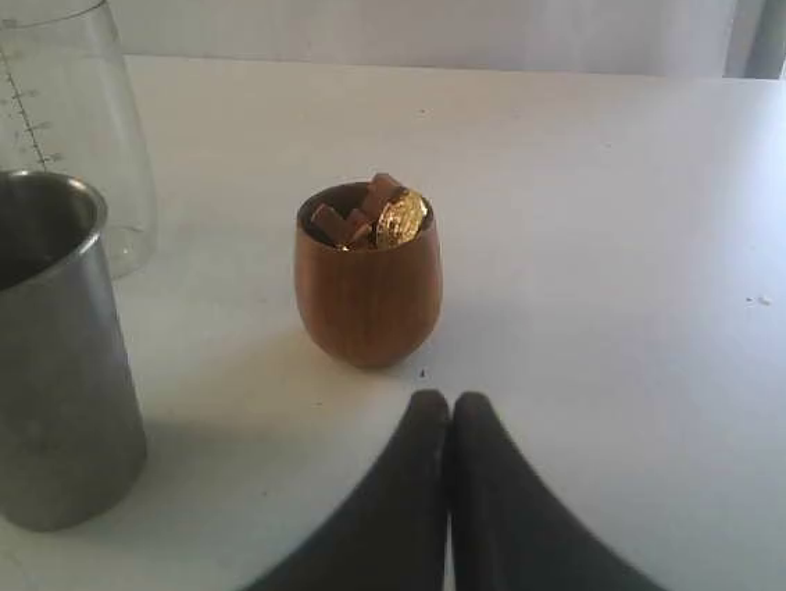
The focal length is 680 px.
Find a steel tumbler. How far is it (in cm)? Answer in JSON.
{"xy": [56, 378], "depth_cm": 23.9}
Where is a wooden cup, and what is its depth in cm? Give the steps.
Position in the image: (368, 288)
Edge pixels: (295, 275), (440, 275)
Span in the image = 440 - 295 = 145 px
Actual span: about 7.0 cm
Depth = focal length * actual span / span in the image = 680 * 7.0 / 145 = 32.8 cm
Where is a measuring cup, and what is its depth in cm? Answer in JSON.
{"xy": [77, 114], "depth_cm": 36.0}
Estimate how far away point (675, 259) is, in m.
0.437
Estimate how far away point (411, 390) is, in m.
0.341
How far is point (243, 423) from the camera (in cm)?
32.4
